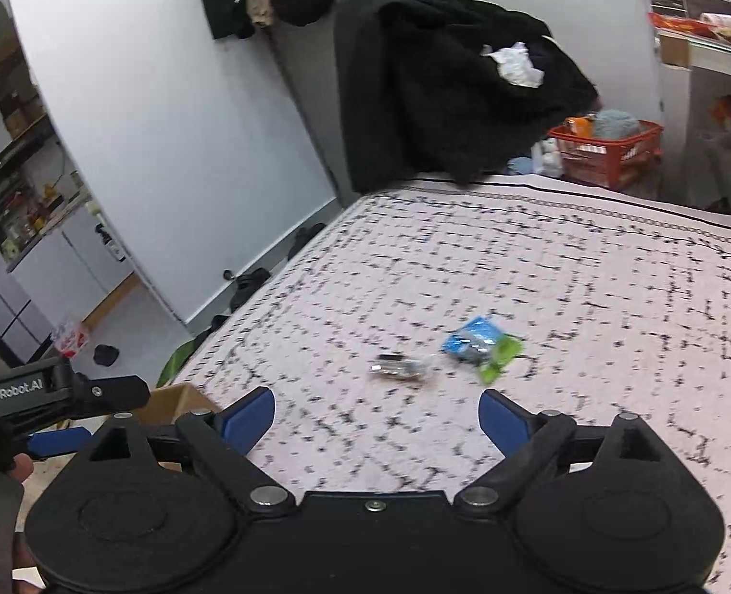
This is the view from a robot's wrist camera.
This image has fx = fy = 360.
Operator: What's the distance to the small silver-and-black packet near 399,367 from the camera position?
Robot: 12.3 in
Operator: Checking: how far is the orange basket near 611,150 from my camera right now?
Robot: 14.6 in
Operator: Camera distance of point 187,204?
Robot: 48.4 in
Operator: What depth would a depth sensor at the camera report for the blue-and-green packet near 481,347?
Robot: 11.2 in
